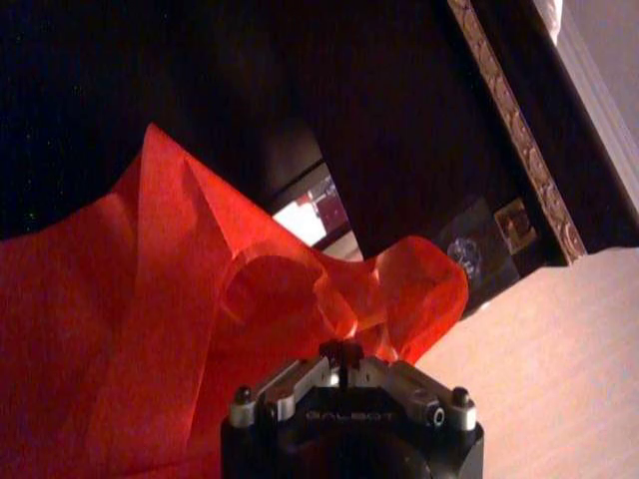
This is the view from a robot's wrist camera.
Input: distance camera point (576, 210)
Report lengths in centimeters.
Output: Approx. 25.0 cm.
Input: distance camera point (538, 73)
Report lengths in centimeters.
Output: Approx. 26.7 cm.
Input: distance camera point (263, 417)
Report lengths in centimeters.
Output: Approx. 12.8 cm.
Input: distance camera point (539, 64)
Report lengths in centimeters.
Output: Approx. 26.7 cm.
